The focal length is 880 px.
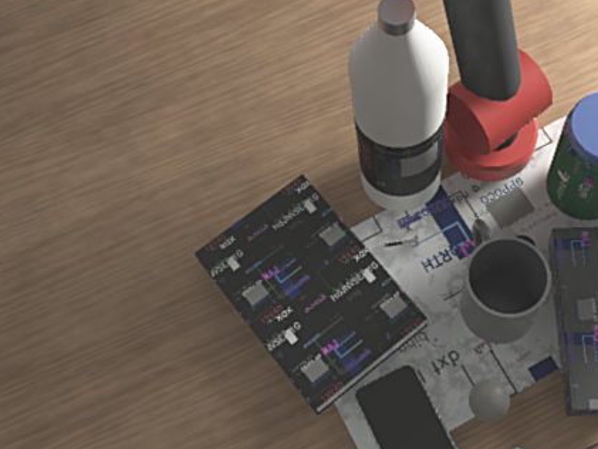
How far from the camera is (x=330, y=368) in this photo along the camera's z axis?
0.87 metres

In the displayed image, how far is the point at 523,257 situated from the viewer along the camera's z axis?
85.0cm

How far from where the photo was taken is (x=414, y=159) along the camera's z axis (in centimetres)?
83.6

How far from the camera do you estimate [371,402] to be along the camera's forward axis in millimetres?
871

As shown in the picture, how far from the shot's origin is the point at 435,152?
33.60 inches

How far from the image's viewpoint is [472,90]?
843 millimetres

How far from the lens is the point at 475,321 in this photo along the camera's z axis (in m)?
0.85

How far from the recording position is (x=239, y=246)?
926 mm

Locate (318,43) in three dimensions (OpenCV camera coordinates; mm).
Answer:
(24, -218, 1044)
